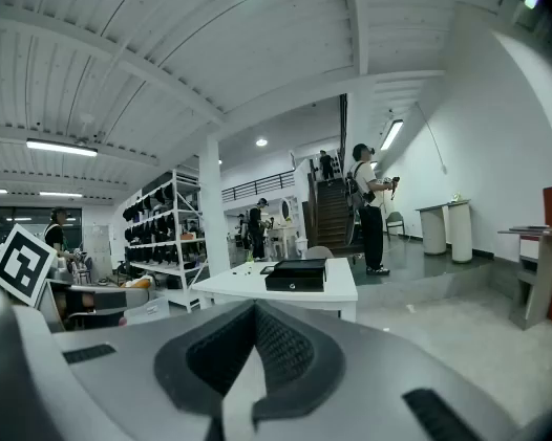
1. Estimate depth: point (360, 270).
2.233 metres
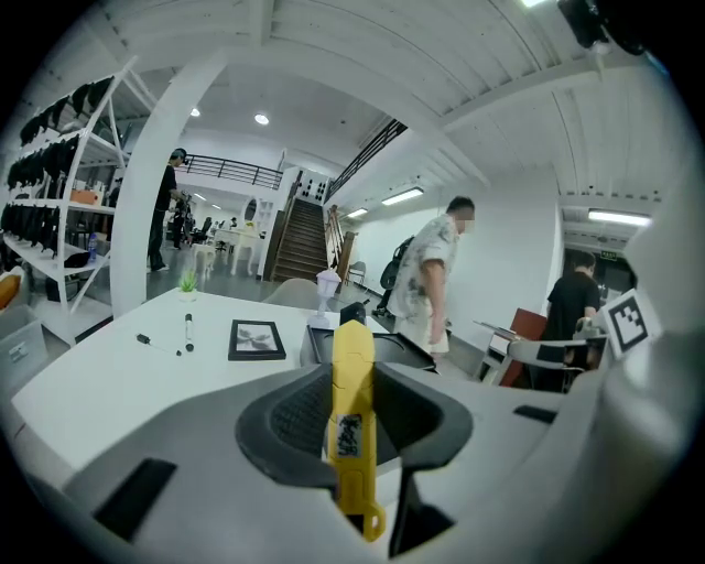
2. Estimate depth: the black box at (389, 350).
0.335 metres
